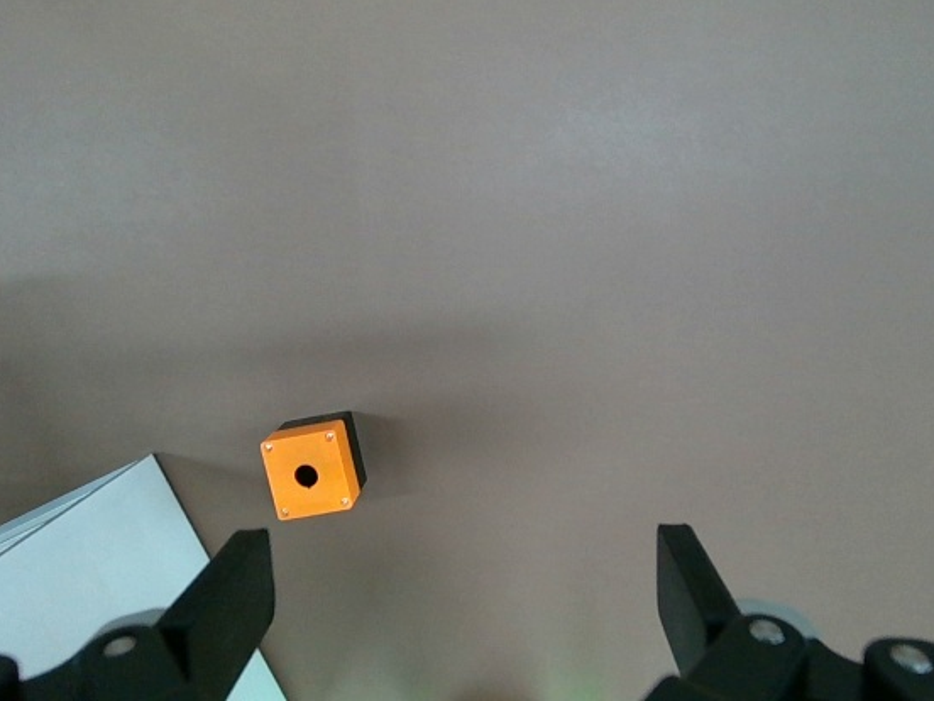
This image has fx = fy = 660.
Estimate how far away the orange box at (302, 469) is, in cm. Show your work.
Real size ≈ 8.6 cm
Edges: (268, 477), (361, 456)
Apparent size = √((361 − 268)² + (477 − 456)²) = 95 px
Depth = focal length × real size ÷ apparent size = 660 × 8.6 ÷ 95 = 59.7 cm
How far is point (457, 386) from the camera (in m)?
0.65
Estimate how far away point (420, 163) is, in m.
0.62
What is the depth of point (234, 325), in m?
0.65
